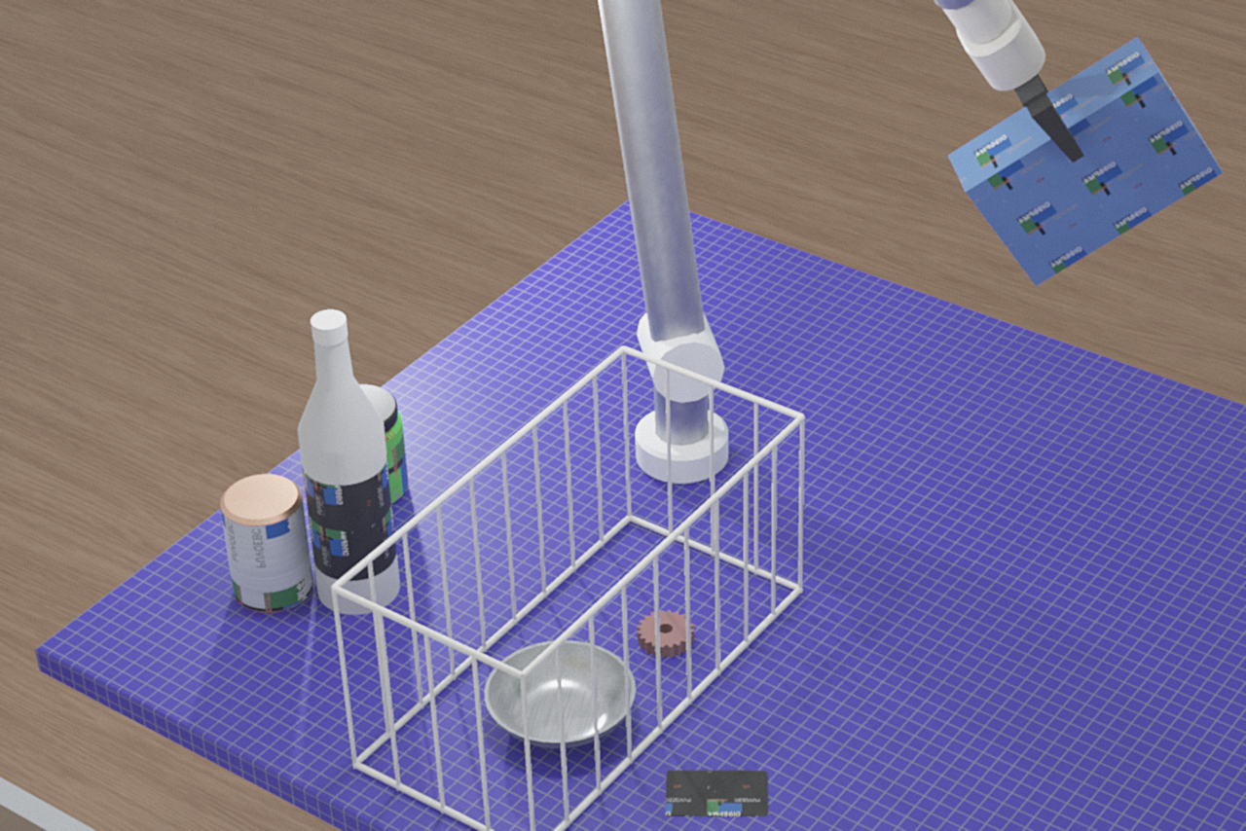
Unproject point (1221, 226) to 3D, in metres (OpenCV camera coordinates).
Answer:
(0.984, -0.311, 4.359)

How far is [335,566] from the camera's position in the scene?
7.871ft

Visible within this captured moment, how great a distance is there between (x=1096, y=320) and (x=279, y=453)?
50.62 inches

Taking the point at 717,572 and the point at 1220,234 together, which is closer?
the point at 717,572

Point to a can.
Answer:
[267, 543]

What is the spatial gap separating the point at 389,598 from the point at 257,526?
14.9 cm

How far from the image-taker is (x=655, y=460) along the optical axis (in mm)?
2563

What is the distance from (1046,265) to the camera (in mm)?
2542

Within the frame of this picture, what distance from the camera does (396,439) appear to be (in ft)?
8.274

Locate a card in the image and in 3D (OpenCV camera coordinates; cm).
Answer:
(716, 793), at (7.9, 31.8, 222.7)

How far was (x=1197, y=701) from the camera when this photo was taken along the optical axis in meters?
2.303

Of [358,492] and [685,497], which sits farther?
[685,497]

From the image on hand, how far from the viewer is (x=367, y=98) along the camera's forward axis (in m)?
4.786

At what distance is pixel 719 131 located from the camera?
4654 millimetres

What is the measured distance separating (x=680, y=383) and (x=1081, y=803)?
0.567 m

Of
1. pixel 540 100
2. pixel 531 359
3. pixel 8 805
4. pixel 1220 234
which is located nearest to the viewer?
pixel 8 805

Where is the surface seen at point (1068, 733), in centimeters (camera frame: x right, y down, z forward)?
(38.2, 27.3, 227.5)

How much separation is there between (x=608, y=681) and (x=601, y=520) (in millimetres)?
206

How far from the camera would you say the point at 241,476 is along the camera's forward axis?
12.749 ft
